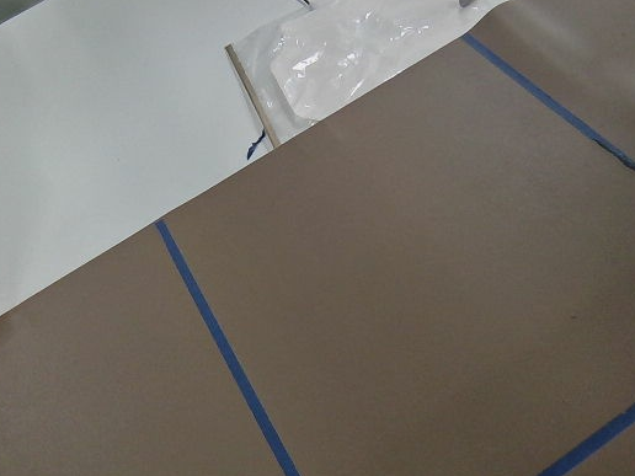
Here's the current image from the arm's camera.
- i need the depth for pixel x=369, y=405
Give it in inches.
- Approx. 18.3 in.
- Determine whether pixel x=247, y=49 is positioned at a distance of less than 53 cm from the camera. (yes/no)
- No.
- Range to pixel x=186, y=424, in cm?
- Approx. 48.7 cm.
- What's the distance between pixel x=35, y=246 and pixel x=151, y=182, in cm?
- Approx. 17.5 cm.
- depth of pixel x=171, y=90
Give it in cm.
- Approx. 85.8 cm.
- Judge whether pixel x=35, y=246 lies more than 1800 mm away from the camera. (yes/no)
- No.
